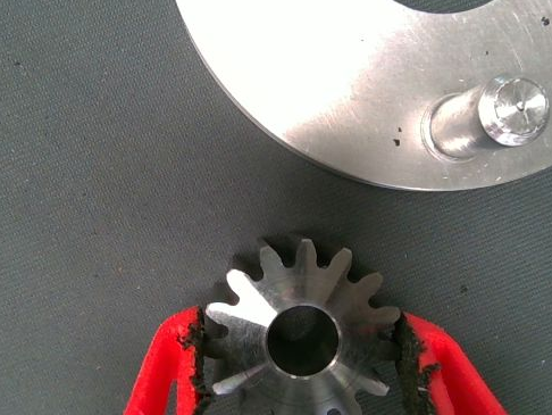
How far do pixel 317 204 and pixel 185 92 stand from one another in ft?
0.143

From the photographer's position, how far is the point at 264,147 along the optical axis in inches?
4.44

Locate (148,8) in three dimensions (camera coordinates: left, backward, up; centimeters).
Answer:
(3.2, -11.0, 5.0)

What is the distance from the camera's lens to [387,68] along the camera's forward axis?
0.363 feet

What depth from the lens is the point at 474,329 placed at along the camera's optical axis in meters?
0.118

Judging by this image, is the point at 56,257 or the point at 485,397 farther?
the point at 56,257

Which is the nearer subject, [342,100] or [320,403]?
[320,403]

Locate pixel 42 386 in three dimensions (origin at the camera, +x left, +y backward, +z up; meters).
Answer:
(0.059, -0.108, -0.045)

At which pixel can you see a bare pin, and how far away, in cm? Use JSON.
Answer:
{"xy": [488, 118], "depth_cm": 8.9}

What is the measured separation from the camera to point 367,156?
111 mm

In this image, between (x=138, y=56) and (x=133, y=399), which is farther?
(x=138, y=56)

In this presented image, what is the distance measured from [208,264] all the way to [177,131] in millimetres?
34

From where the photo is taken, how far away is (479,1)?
0.116 meters

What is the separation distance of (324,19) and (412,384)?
0.277 feet

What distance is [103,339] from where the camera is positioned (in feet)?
0.358

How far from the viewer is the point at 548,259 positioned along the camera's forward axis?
12.0 centimetres

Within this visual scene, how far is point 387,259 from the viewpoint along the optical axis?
115 mm
